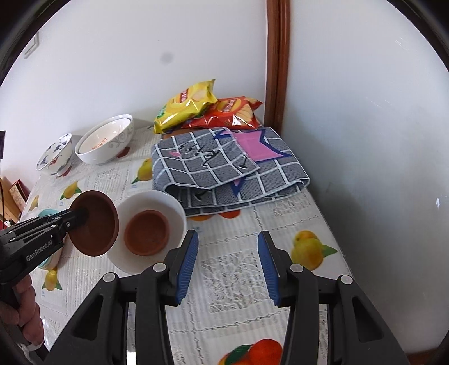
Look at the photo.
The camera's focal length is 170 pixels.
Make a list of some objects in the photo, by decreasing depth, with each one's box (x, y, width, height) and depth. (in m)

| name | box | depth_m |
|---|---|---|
| white bowl | [75, 114, 60, 50] | 0.428 |
| red chip bag | [182, 96, 80, 33] | 0.366 |
| yellow chip bag | [154, 79, 63, 54] | 0.358 |
| folded gray plaid cloth | [152, 127, 158, 89] | 0.297 |
| white bowl | [107, 191, 80, 83] | 0.183 |

